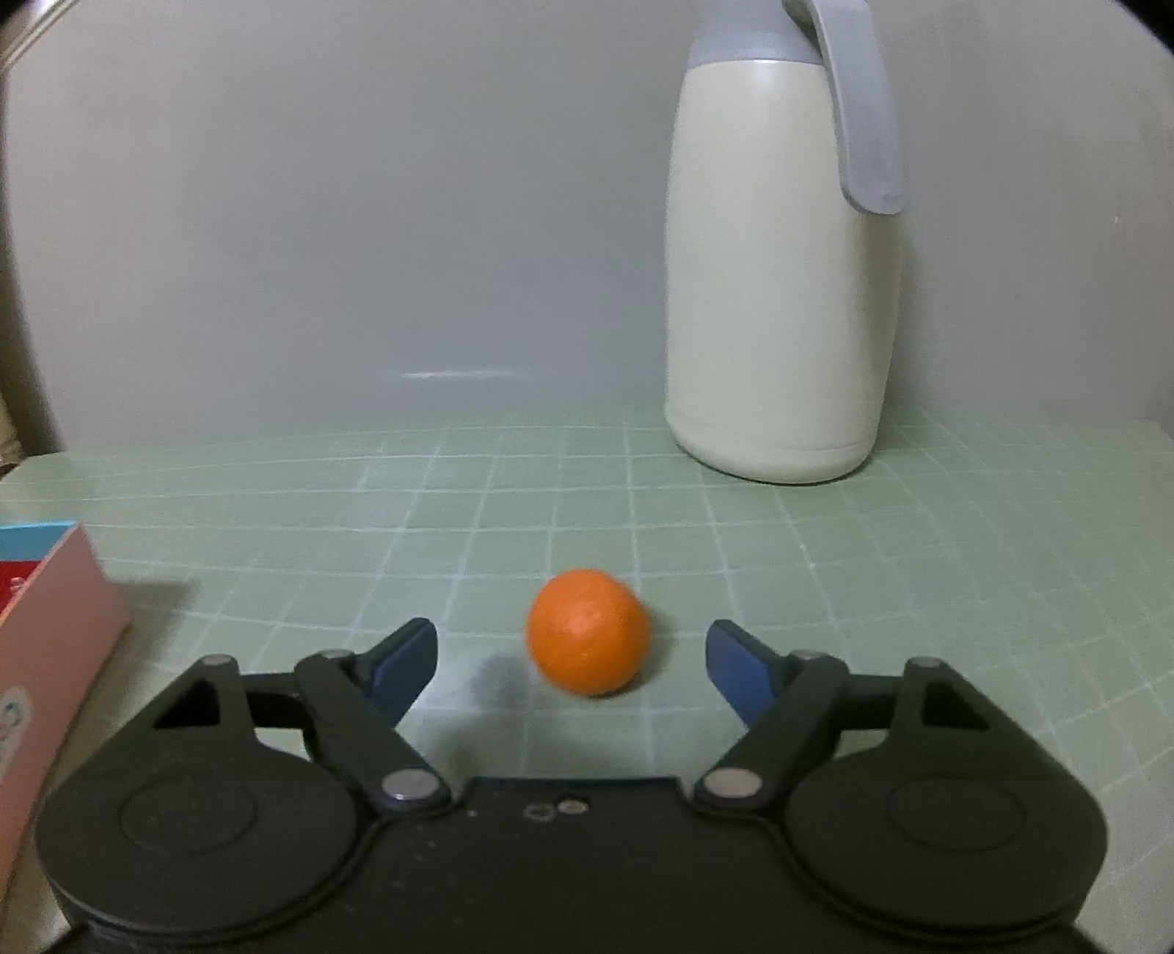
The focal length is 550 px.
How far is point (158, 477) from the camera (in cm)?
33.2
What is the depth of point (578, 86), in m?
0.285
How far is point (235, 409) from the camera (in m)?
0.428
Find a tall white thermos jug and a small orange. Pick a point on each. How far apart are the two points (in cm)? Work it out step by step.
Tall white thermos jug: at (789, 157), depth ≈ 18.6 cm
Small orange: at (588, 634), depth ≈ 15.7 cm
Gap in the image plane ≈ 20.4 cm
Depth gap = 18.6 - 15.7 = 2.9 cm
Total distance = √(gap in the image plane² + depth gap²) = √(20.4² + 2.9²) = 20.6 cm
